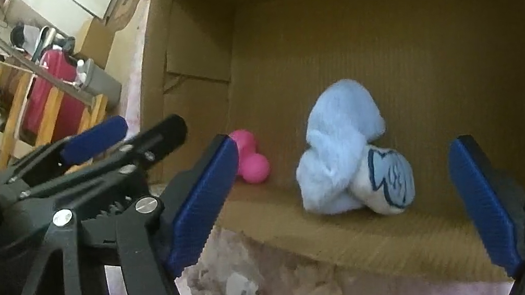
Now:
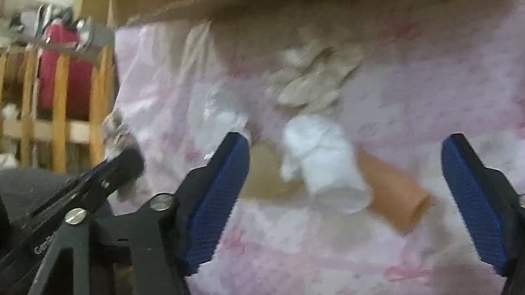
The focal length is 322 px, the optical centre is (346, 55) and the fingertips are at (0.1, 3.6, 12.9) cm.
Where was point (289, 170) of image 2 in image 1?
out of view
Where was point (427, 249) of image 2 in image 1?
out of view
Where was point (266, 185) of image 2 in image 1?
out of view
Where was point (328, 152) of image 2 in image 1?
out of view
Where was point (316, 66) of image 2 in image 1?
[327, 277]
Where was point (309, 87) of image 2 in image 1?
[321, 291]
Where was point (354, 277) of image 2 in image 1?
out of view
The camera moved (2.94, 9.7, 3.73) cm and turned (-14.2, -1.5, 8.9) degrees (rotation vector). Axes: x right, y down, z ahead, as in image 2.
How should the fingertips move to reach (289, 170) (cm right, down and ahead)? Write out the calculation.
In image 1: out of view, so can't triangulate
Depth ≈ 17.8 cm
Right of the camera ≈ -3.4 cm
Down from the camera ≈ 6.8 cm
Offset = (right, down, depth) − fingertips = (-3.4, 6.8, 17.8) − (0.1, 3.6, 12.9) = (-3.5, 3.2, 4.9) cm
Would closing now pinch that exact spot? no
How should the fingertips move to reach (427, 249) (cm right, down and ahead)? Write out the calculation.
In image 1: out of view, so can't triangulate
Depth ≈ 12.7 cm
Right of the camera ≈ 3.8 cm
Down from the camera ≈ 9.1 cm
Offset = (right, down, depth) − fingertips = (3.8, 9.1, 12.7) − (0.1, 3.6, 12.9) = (3.7, 5.5, -0.2) cm
Would closing now pinch that exact spot? no
